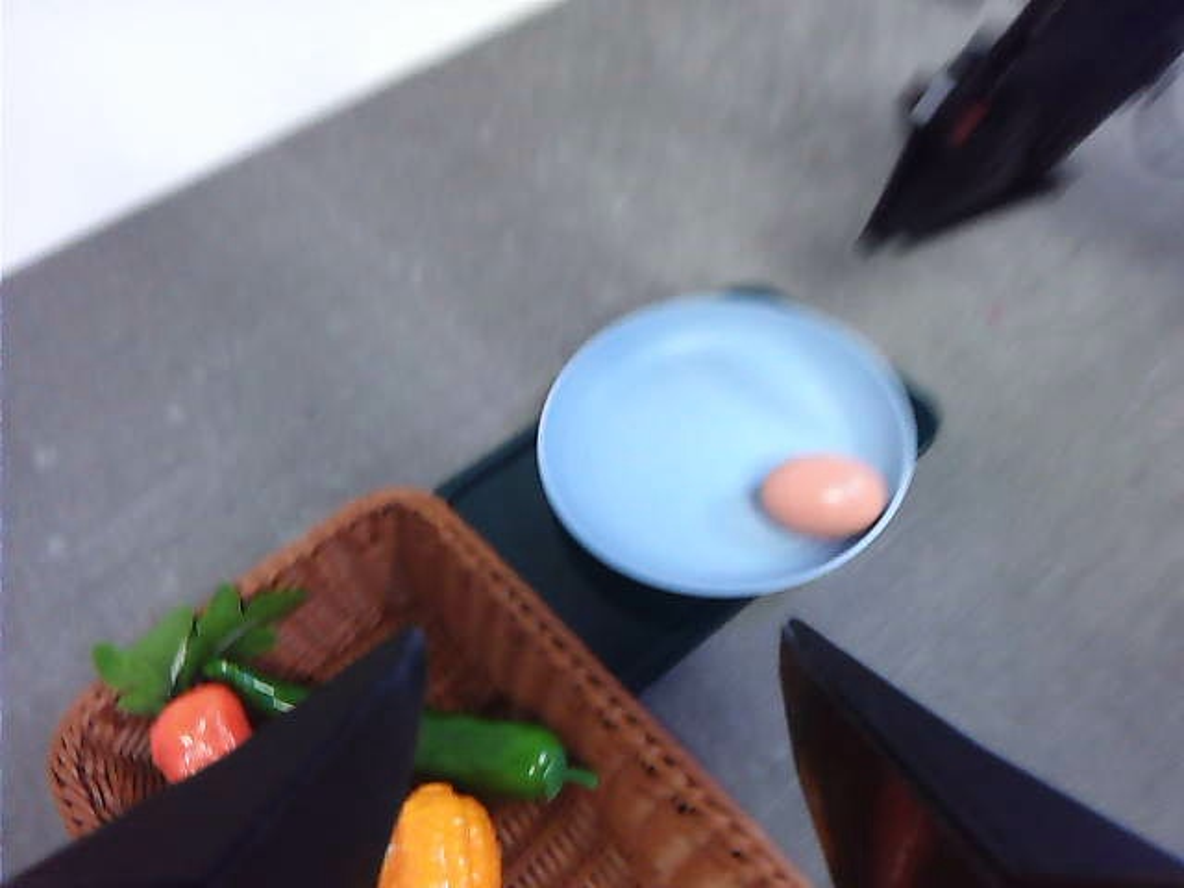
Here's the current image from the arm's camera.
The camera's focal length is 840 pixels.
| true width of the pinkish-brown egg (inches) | 1.8 |
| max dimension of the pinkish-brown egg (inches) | 2.6 |
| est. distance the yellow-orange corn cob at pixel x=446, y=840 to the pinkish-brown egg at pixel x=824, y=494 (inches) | 9.6 |
